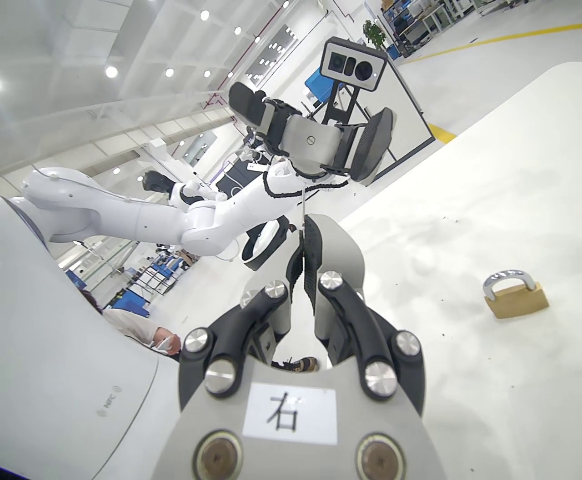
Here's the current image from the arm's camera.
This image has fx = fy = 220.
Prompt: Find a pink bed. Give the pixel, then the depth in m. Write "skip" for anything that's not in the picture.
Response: skip

Prompt: Any padlock in view?
Response: yep

